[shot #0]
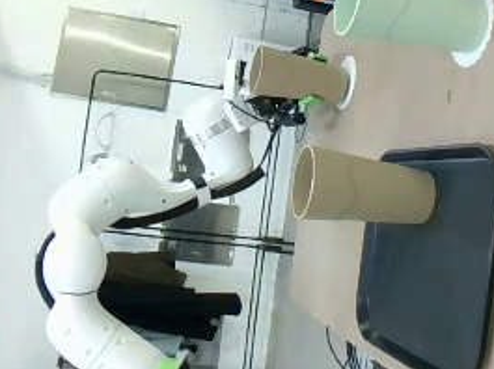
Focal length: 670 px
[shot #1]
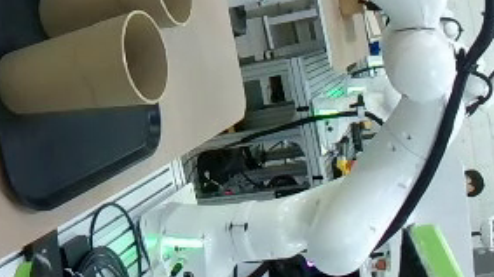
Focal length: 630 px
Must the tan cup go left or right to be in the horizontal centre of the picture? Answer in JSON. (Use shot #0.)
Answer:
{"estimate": "left"}
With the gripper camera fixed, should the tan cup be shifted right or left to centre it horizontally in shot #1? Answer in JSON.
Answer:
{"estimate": "right"}
